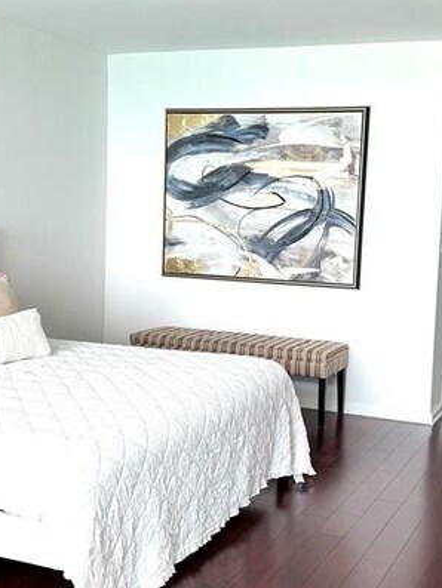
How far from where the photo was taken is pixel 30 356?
439 cm

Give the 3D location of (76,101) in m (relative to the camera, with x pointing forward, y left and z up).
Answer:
(6.16, 1.02, 1.36)

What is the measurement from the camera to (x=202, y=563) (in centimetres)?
337

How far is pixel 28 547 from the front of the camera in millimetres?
2784

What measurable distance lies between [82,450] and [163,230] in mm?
3811

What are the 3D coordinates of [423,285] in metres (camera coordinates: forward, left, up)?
(5.70, -1.34, 0.06)

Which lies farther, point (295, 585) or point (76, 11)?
point (76, 11)

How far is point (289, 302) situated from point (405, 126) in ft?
4.73

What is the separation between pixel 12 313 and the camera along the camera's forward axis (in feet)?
15.0

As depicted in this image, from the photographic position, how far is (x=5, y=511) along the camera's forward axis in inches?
113

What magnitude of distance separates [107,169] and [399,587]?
14.0 ft

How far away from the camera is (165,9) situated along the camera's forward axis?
4.89 meters

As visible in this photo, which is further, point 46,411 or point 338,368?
point 338,368

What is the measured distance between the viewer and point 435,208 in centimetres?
564

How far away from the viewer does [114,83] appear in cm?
652

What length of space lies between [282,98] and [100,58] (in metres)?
1.43

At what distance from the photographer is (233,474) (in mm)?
3656

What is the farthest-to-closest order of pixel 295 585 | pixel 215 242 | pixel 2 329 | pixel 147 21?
pixel 215 242
pixel 147 21
pixel 2 329
pixel 295 585

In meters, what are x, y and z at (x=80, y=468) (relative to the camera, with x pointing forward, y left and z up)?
(2.73, 0.44, -0.55)

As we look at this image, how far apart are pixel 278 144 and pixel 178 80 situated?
92 cm

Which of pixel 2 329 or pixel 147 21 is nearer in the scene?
pixel 2 329

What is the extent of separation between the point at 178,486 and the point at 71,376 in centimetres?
100

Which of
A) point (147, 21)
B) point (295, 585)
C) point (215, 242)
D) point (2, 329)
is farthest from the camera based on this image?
point (215, 242)
